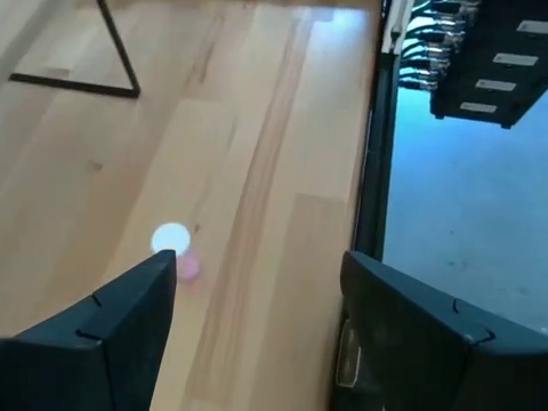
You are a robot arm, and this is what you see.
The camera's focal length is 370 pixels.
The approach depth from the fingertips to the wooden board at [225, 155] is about 252 mm.
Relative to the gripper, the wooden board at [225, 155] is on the left.
